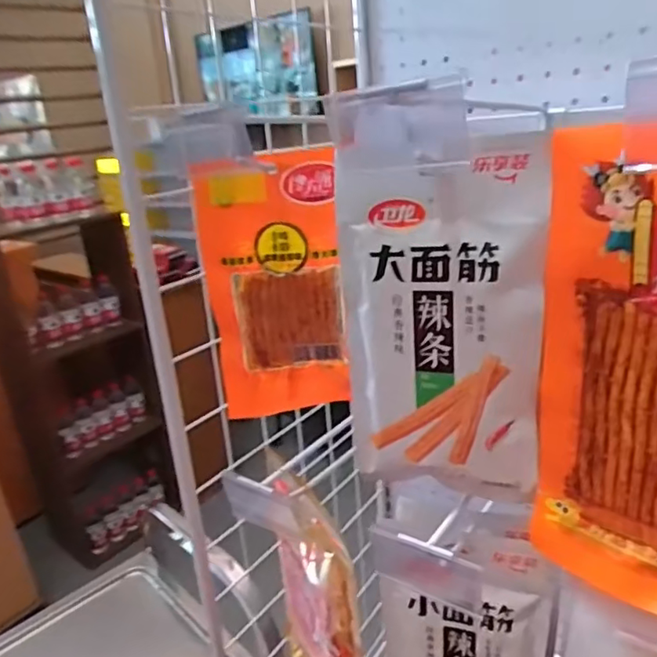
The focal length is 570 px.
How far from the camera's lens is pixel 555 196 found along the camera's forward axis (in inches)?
12.57

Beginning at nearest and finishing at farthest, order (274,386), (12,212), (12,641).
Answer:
1. (274,386)
2. (12,641)
3. (12,212)

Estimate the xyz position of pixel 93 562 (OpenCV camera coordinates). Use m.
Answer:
(-0.834, 0.831, 2.023)

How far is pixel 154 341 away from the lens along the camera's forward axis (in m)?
0.456

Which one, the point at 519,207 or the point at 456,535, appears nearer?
the point at 519,207

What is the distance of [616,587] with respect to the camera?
1.107ft

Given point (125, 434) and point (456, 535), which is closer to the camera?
point (456, 535)

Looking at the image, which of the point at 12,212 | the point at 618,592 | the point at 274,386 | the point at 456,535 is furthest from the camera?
the point at 12,212

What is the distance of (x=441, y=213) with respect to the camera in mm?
343

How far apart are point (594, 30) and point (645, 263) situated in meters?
0.302

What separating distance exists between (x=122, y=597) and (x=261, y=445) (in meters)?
0.628

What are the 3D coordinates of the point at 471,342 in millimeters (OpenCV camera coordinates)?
(88, 8, 350)

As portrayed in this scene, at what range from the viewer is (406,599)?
45.2cm

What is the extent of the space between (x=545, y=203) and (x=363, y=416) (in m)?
0.184

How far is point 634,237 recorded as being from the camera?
29.0 centimetres

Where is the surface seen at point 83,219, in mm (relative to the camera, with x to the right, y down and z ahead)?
(-819, -365, 1903)

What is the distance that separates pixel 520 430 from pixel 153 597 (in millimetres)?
894

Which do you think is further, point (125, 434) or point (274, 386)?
point (125, 434)

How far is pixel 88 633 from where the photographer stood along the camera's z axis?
96.3 centimetres

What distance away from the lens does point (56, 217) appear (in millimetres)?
1837

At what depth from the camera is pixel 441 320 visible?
1.163 feet

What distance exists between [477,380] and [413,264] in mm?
83

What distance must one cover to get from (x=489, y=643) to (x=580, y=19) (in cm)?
51.8
